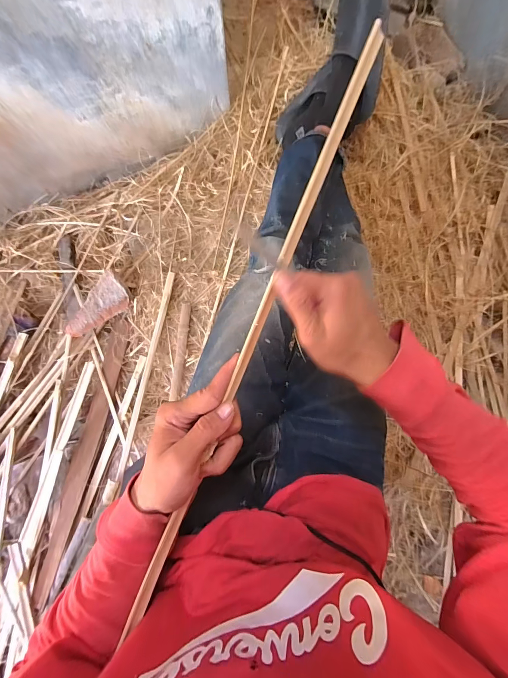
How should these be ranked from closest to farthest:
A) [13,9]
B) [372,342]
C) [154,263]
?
[372,342] < [13,9] < [154,263]

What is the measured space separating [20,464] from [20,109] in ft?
2.598

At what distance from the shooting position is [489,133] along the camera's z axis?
0.872 metres

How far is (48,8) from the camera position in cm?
51.5

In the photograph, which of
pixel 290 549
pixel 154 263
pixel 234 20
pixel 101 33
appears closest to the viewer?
pixel 290 549

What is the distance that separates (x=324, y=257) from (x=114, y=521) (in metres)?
0.558

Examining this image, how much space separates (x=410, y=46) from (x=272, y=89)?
1.348 feet

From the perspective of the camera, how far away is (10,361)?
2.619ft

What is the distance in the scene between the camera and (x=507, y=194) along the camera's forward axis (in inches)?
31.96

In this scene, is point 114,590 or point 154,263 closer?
point 114,590

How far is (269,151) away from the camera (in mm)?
865

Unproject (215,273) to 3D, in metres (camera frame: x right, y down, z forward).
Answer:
(-0.100, -0.172, 0.840)

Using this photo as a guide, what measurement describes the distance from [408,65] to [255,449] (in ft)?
3.527

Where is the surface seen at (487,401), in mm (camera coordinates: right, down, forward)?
(570, 153, 781)

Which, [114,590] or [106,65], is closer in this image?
[114,590]

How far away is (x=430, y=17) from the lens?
95.4 centimetres

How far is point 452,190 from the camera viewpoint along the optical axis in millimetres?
837

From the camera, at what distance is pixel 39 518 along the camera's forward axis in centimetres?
73.3

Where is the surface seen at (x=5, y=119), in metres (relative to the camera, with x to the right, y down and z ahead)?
(-0.510, -0.450, 0.656)

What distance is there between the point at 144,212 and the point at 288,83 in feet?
1.646

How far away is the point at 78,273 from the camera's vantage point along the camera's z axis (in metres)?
0.845

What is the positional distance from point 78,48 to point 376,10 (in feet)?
1.885

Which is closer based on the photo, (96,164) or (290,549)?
(290,549)
